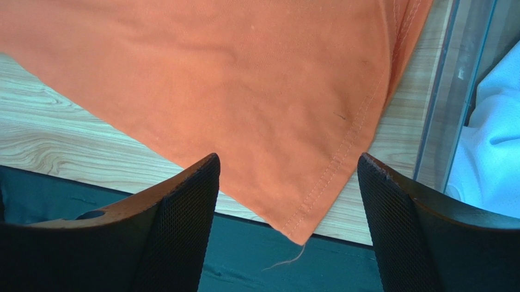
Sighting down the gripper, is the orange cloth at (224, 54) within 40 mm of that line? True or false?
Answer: False.
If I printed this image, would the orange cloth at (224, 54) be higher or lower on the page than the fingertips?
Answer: Higher.
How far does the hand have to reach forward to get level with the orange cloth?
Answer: 100 mm.
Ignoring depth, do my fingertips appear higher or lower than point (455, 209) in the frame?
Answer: Higher.
